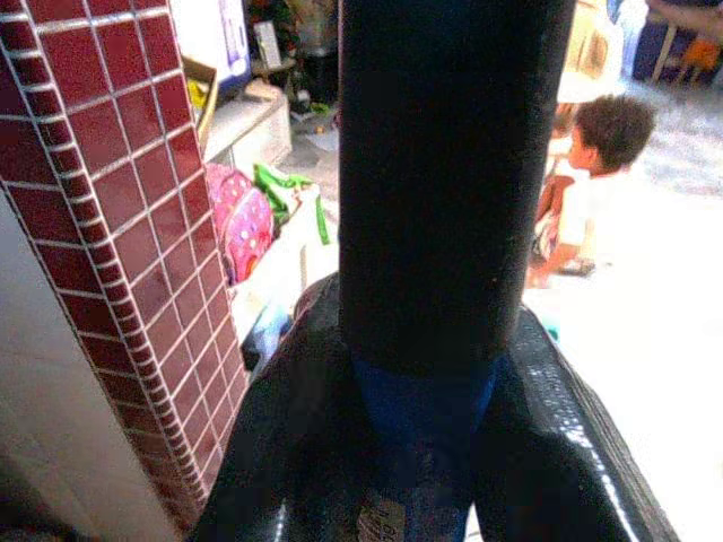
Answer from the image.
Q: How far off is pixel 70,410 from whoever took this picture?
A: ~52.1 cm
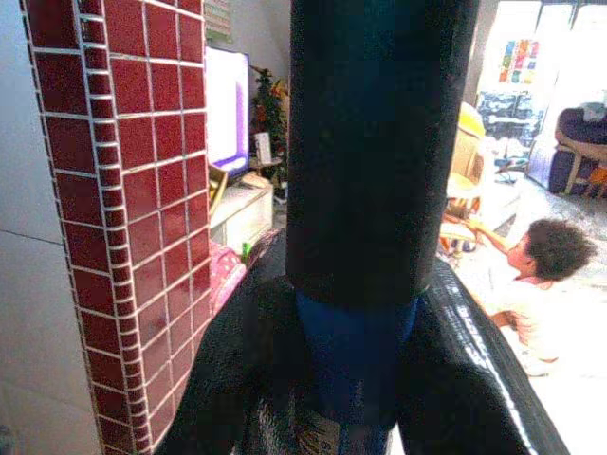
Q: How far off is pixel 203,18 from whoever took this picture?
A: ~42.0 cm
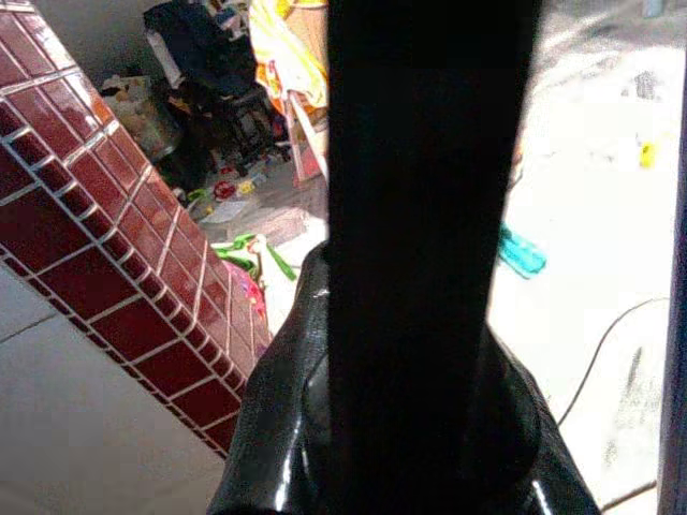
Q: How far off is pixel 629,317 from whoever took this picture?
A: ~92.4 cm
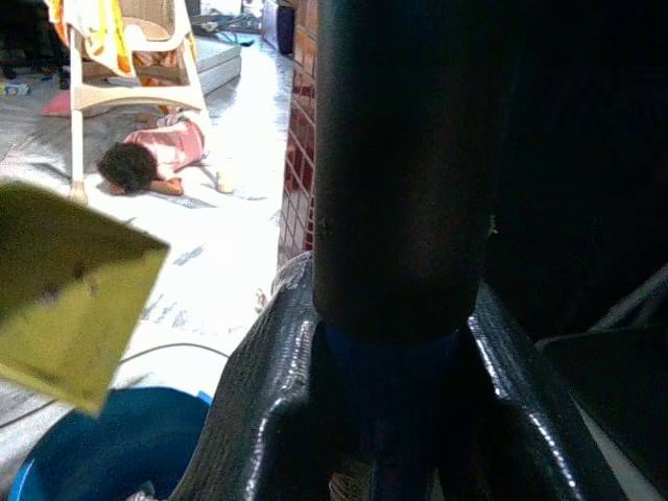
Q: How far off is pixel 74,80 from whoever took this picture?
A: ~142.3 cm
